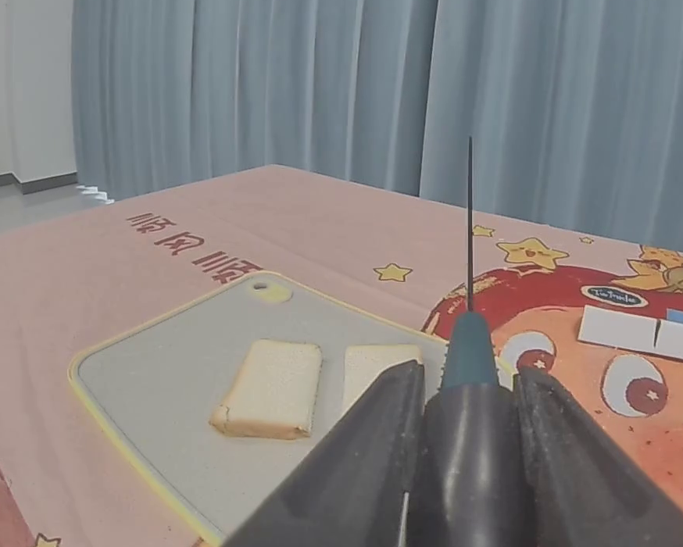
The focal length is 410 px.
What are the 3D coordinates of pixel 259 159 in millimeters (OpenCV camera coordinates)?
(-335, -428, 1597)

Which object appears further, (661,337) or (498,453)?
(661,337)

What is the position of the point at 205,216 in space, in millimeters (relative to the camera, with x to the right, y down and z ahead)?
(-180, -69, 548)

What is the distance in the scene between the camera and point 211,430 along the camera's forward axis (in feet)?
0.799

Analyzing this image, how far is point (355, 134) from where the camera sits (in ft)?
4.017

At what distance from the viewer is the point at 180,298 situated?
373 millimetres

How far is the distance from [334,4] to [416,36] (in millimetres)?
356

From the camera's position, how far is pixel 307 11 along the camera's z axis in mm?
1204

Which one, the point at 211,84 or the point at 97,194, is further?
the point at 97,194

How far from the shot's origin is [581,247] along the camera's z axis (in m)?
0.442

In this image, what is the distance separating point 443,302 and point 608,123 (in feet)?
2.511

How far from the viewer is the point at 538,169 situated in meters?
0.957

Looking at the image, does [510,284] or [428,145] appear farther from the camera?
[428,145]

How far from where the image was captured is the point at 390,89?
1.090 meters

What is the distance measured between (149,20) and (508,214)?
2.006 metres

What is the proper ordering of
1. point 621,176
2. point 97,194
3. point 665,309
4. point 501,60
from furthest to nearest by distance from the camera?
1. point 97,194
2. point 501,60
3. point 621,176
4. point 665,309

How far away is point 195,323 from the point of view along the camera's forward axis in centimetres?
33.5

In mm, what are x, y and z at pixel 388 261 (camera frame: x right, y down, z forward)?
(49, -12, 433)

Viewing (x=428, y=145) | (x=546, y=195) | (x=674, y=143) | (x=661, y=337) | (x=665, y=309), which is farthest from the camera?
(x=428, y=145)

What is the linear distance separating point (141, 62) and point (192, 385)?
2271mm

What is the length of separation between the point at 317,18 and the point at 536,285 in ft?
3.914

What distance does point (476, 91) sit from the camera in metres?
0.954

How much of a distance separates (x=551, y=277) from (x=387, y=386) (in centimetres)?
35.8
